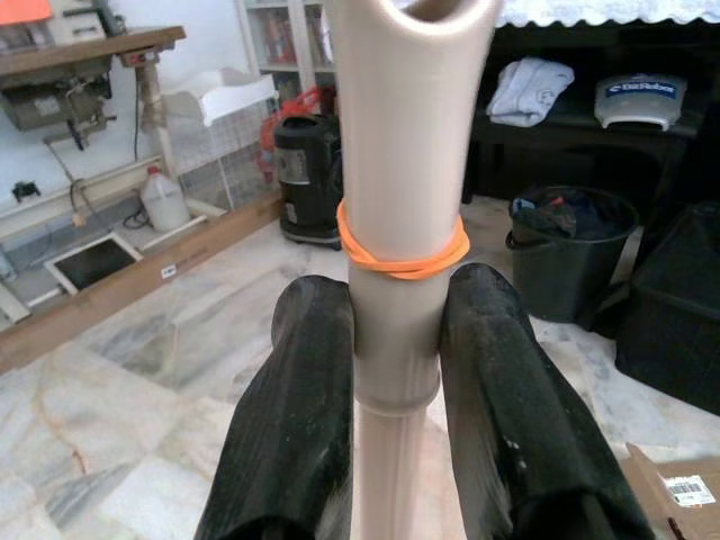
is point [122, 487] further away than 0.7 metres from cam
yes
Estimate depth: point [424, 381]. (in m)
Around 0.10 metres.
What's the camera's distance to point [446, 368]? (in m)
The depth is 0.09 metres.
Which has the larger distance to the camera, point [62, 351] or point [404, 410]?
Point [62, 351] is the farther one.
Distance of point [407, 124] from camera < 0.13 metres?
yes
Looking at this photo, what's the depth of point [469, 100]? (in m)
Estimated at 0.07 metres.
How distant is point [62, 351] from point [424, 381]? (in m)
Straight line: 1.45 metres.
